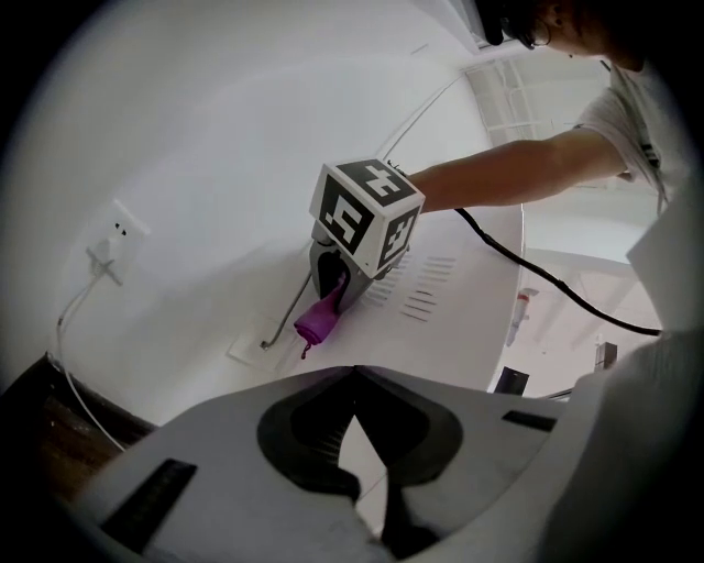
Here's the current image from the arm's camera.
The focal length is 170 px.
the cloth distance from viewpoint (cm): 22.6
